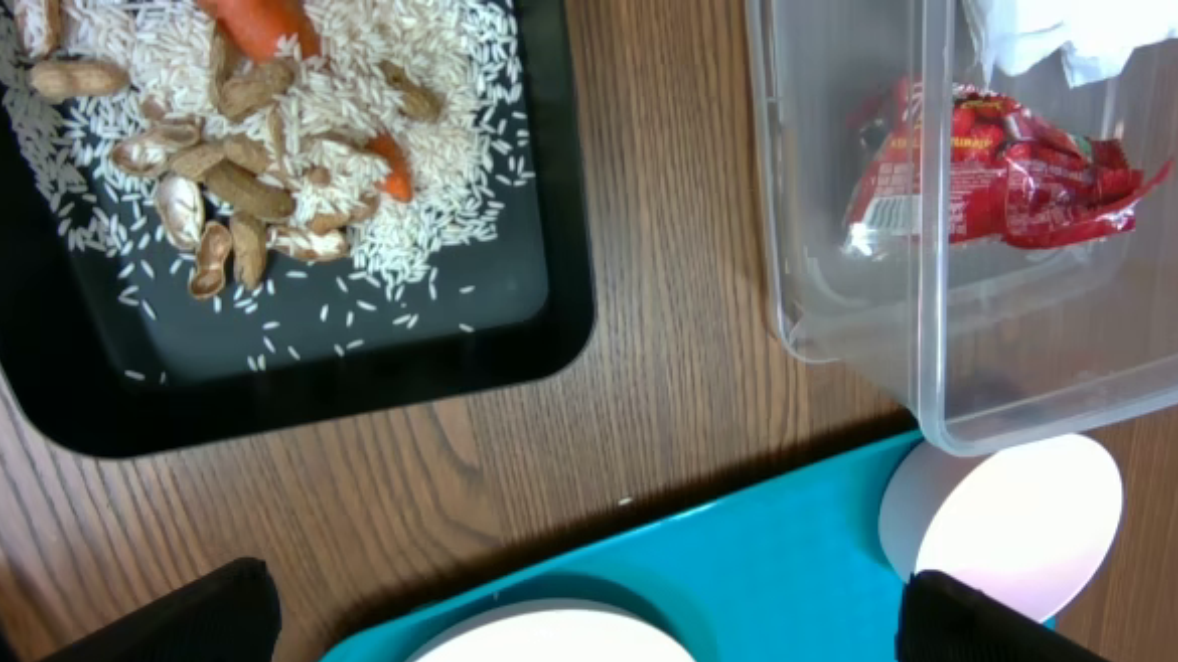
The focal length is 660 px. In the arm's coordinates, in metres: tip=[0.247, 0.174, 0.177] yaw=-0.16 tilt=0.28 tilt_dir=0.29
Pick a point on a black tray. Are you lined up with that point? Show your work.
Black tray: pixel (71, 339)
Spot straight below the gripper: (473, 301)
Gap right in the image ~ -0.140 m
Gap up in the image ~ -0.004 m
Image right, in the arm's axes = (cos(yaw), sin(yaw)) = (cos(-0.16), sin(-0.16)) = (0.987, -0.159)
Image up, in the arm's axes = (-sin(yaw), cos(yaw)) = (0.159, 0.987)
Move = gap right * image right + gap up * image up = -0.140 * (0.987, -0.159) + (-0.004) * (0.159, 0.987) = (-0.139, 0.018) m
Goal = tip + move = (0.247, 0.174) + (-0.139, 0.018) = (0.108, 0.192) m
Length of the move = sqrt((-0.139)**2 + 0.018**2) = 0.140 m
Lined up (within 0.02 m)? 0.140 >= 0.02, so no
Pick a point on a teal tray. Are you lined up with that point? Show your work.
Teal tray: pixel (756, 574)
Spot straight below the gripper: (473, 301)
Gap right in the image ~ 0.140 m
Gap up in the image ~ -0.155 m
Image right, in the arm's axes = (cos(yaw), sin(yaw)) = (cos(-0.16), sin(-0.16)) = (0.987, -0.159)
Image up, in the arm's axes = (-sin(yaw), cos(yaw)) = (0.159, 0.987)
Move = gap right * image right + gap up * image up = 0.140 * (0.987, -0.159) + (-0.155) * (0.159, 0.987) = (0.114, -0.175) m
Goal = tip + move = (0.247, 0.174) + (0.114, -0.175) = (0.361, -0.001) m
Length of the move = sqrt(0.114**2 + (-0.175)**2) = 0.209 m
Lined up (within 0.02 m)? 0.209 >= 0.02, so no
